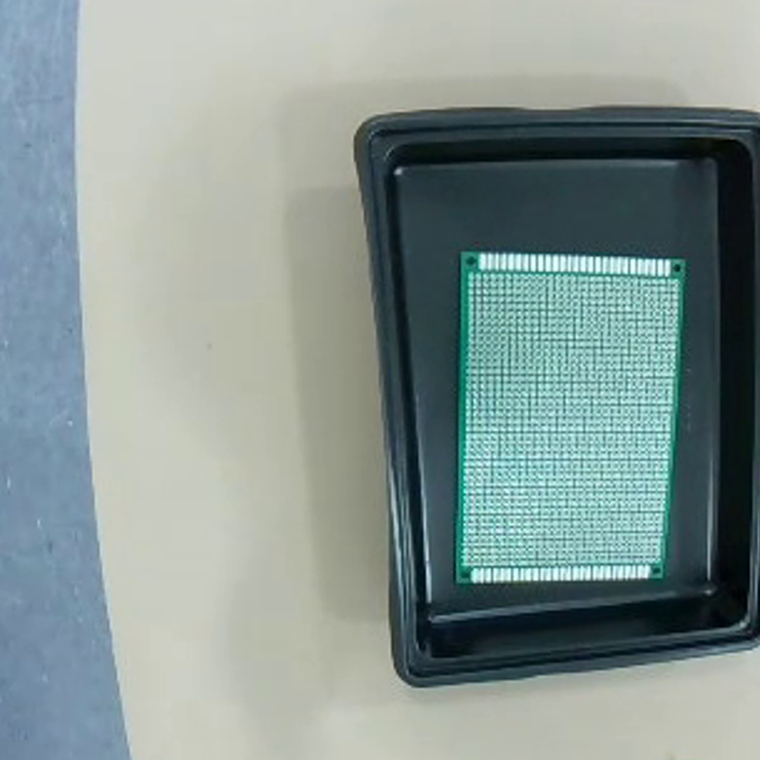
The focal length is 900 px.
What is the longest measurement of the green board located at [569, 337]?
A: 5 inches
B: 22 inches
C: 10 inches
A
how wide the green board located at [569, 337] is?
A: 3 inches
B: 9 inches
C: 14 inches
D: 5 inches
A
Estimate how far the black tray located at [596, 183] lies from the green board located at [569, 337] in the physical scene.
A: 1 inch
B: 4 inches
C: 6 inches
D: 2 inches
D
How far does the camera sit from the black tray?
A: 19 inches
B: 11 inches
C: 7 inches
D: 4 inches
B
